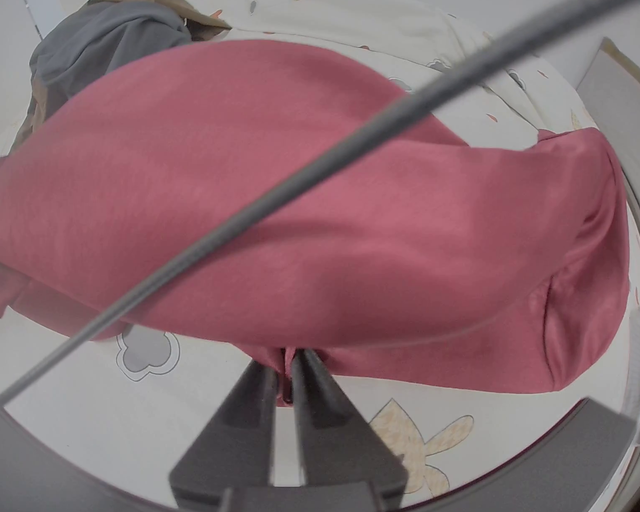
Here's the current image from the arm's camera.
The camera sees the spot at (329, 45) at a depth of 28 centimetres.
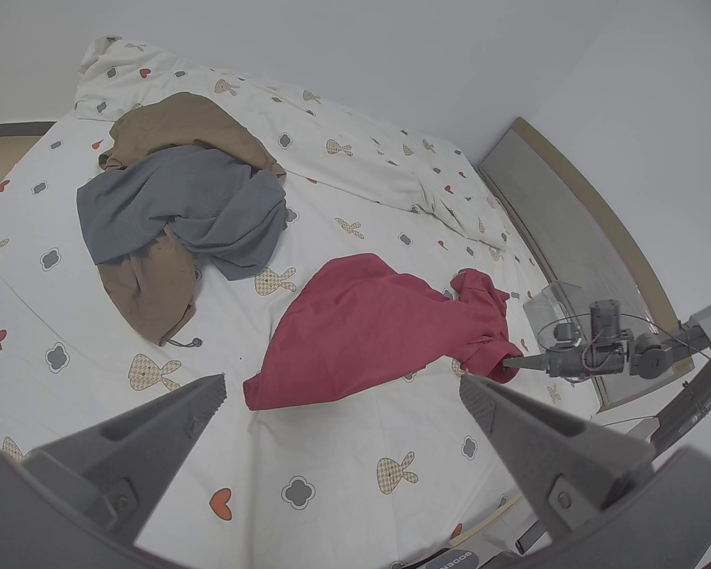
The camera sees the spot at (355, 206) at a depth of 68 centimetres.
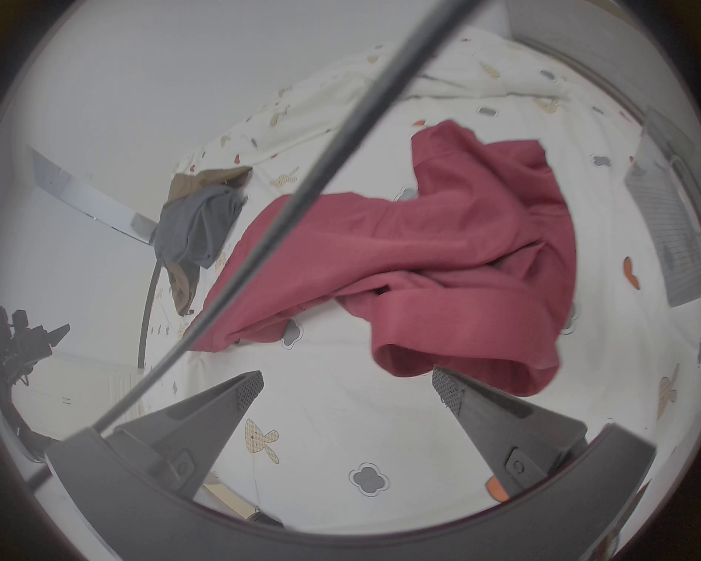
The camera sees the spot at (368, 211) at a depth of 22 centimetres.
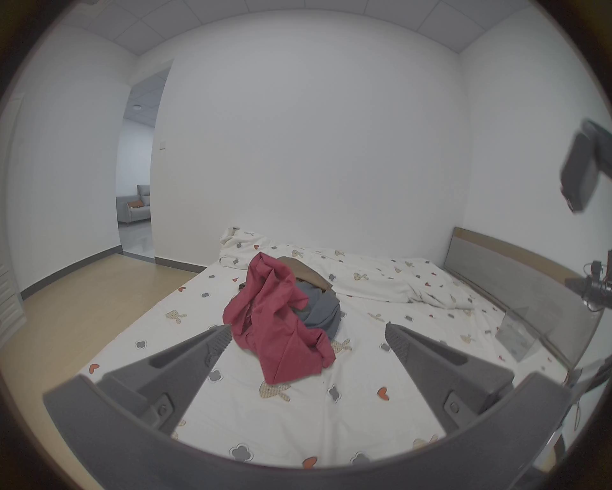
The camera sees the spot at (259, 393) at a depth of 31 centimetres.
